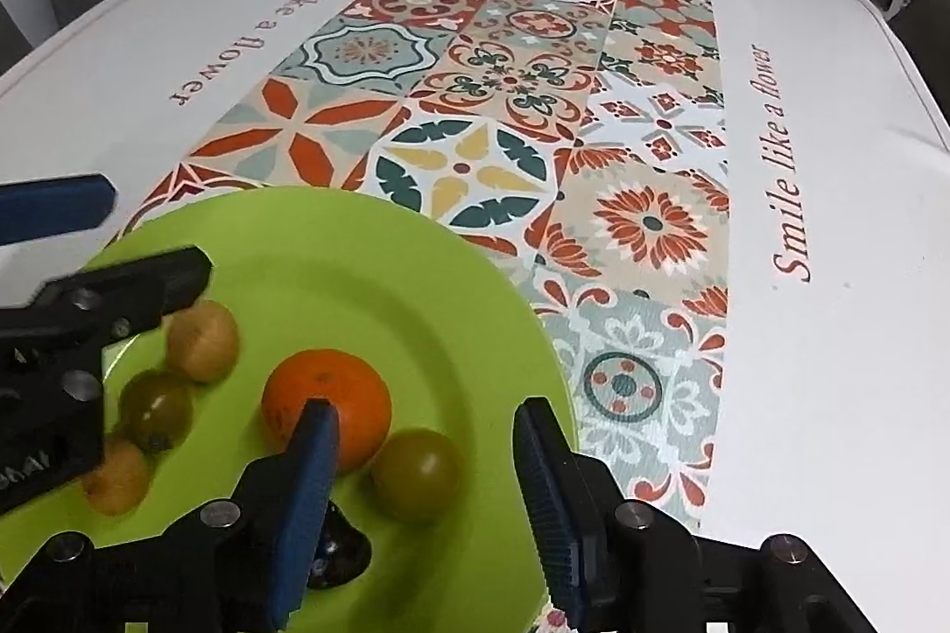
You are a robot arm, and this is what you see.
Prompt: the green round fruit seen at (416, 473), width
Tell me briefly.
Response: Something like 2.7 cm.

